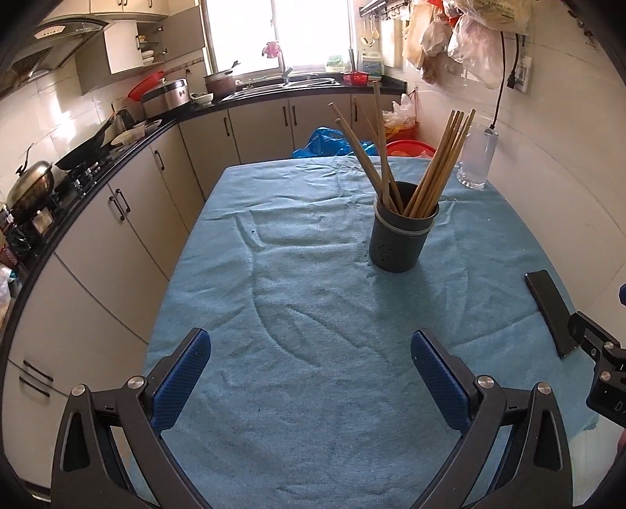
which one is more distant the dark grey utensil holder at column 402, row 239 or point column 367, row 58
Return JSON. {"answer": "point column 367, row 58"}
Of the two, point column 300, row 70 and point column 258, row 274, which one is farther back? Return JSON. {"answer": "point column 300, row 70"}
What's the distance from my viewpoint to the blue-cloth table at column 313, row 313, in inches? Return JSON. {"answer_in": 11.3}
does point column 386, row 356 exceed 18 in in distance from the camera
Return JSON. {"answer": false}
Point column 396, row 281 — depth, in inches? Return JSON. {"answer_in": 12.3}
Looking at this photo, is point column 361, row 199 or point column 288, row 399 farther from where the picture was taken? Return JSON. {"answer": "point column 361, row 199"}
